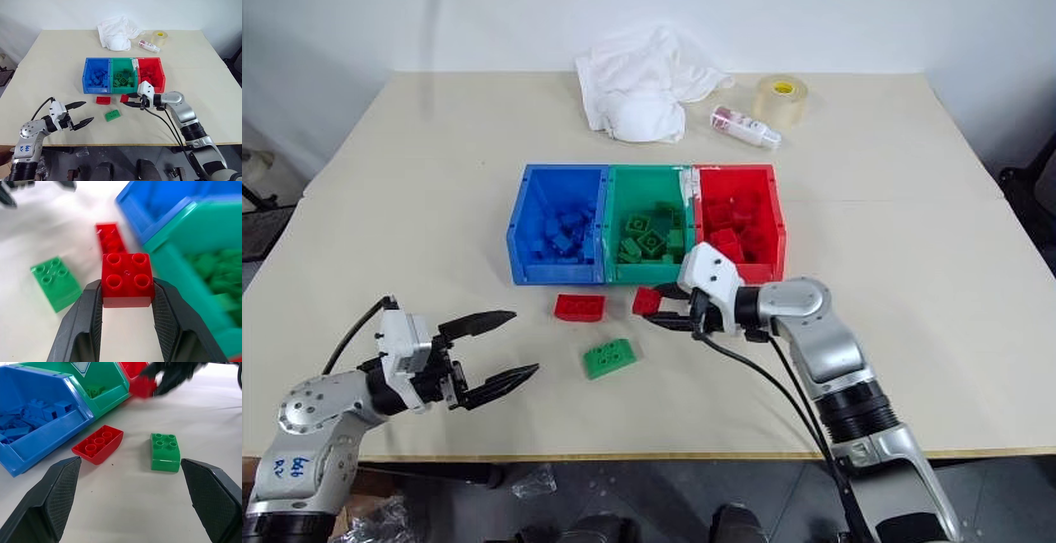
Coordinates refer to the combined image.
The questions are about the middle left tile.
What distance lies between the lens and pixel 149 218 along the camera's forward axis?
18.8 cm

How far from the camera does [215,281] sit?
15.6 cm

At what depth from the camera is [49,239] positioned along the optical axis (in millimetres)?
217

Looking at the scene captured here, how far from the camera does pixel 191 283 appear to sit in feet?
0.40

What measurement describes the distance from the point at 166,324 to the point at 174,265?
3.25 inches

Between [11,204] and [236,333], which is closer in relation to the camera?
[236,333]

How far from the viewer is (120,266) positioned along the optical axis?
0.10 meters

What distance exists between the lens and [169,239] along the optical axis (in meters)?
0.16

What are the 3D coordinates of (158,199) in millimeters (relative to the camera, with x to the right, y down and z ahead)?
(65, -118, 246)

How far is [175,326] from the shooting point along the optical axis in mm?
59

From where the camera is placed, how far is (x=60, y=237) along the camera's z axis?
223 millimetres

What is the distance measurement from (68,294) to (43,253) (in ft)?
0.29

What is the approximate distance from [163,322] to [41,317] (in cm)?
12.3

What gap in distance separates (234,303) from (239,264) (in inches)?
2.34

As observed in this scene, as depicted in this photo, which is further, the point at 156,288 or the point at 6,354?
the point at 6,354

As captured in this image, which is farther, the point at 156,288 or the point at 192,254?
the point at 192,254

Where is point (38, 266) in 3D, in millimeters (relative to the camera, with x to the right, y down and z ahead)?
(-86, -4, 157)
